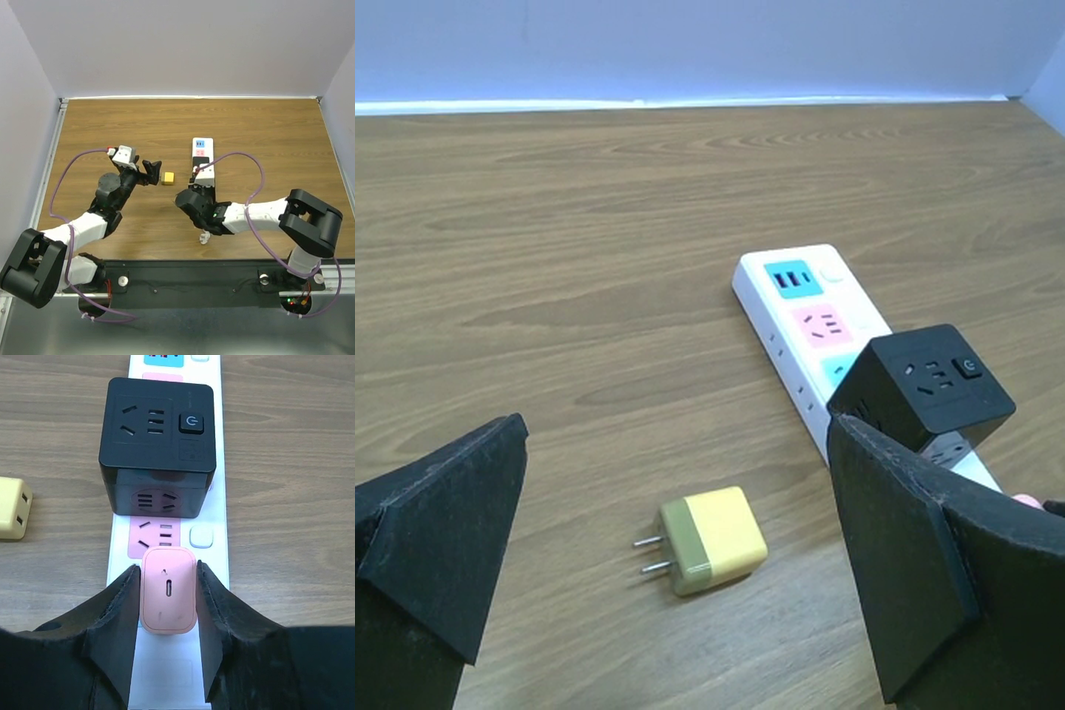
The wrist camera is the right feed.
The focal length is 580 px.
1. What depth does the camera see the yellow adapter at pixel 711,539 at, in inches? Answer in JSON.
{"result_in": 10.7}
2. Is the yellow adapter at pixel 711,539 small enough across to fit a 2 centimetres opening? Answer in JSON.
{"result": false}
